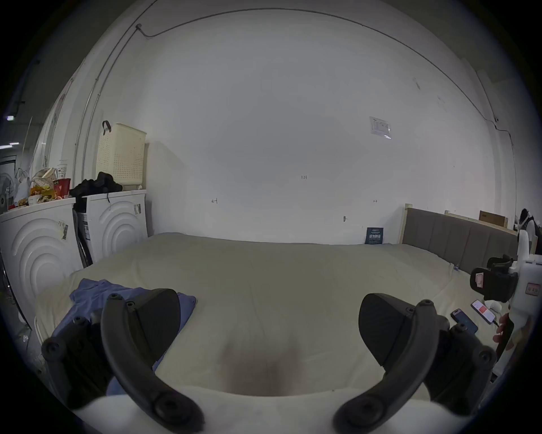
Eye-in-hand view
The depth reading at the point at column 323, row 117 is 101.0cm.
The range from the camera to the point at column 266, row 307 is 44.0cm.
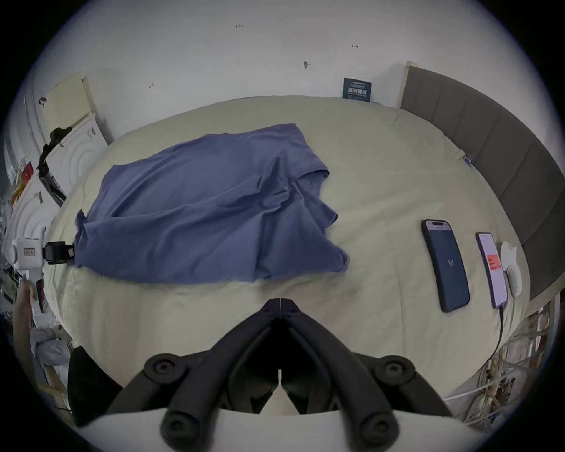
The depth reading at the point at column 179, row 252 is 18.9cm.
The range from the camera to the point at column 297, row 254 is 19.1cm.
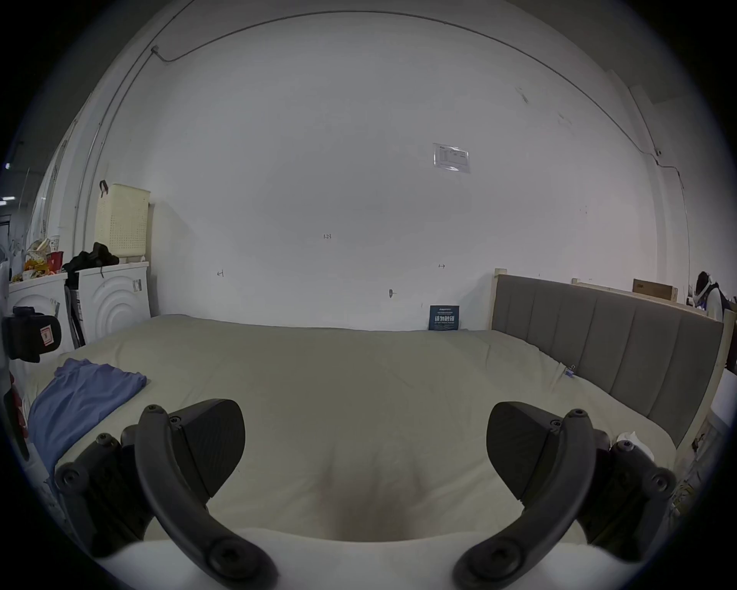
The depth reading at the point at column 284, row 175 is 101.0cm.
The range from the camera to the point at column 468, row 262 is 112.3cm.
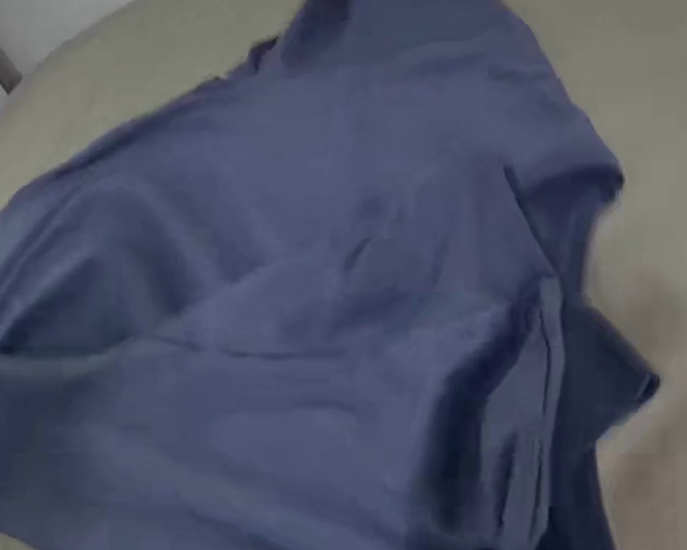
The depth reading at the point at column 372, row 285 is 20.2cm.
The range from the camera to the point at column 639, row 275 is 15.8cm.
